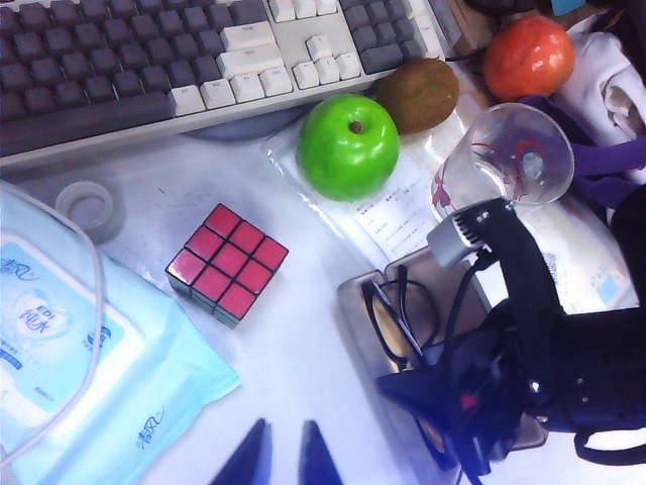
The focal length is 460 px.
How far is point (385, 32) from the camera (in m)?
0.395
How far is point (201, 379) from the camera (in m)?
0.294
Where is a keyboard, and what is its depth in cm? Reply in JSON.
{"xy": [99, 75], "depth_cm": 32.4}
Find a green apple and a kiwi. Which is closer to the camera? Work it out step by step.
Green apple: at (348, 143), depth ≈ 32.9 cm
Kiwi: at (418, 93), depth ≈ 37.1 cm
Comparison: 32.9 < 37.1
Answer: green apple
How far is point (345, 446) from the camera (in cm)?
33.9
